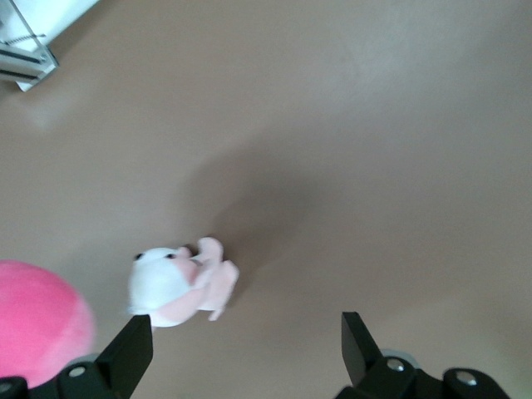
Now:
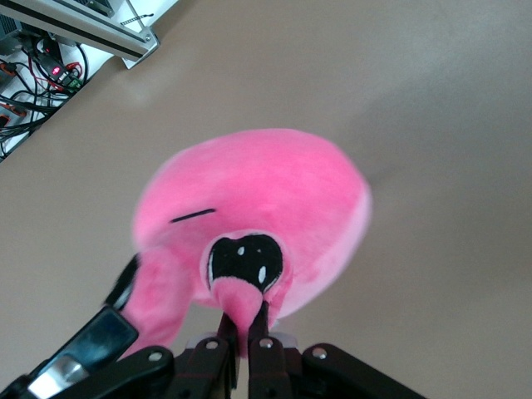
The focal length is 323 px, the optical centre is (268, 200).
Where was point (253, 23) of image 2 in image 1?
[160, 51]
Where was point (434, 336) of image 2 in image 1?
hidden
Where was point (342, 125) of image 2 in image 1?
[255, 162]
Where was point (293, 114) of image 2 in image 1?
[206, 148]
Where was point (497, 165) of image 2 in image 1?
[402, 205]
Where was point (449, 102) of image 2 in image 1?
[357, 143]
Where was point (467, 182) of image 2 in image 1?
[375, 221]
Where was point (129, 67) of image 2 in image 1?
[24, 90]
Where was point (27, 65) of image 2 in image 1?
out of view
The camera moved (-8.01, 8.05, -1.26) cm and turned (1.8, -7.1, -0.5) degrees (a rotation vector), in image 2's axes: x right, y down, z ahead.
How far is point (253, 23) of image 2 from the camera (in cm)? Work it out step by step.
Match in image 1: (160, 51)
Lens distortion: small
Corrected for the turn = (160, 51) rotated by (-1.8, 7.1, 0.5) degrees = (205, 67)
Shift in x = 205 - 253 = -48 px
Pixels from centre = 205 - 268 = -63 px
Depth = (focal length · move right - pixels from centre · move ahead) / shift = (323 · (-8.01) - (-63) · (-1.26)) / (-48) = (-2587.23 - 79.38) / (-48) = -2666.61 / (-48) = 55.6 cm
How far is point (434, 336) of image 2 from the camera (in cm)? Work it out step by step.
Match in image 1: hidden, so can't triangulate
Estimated depth ≈ 56.7 cm
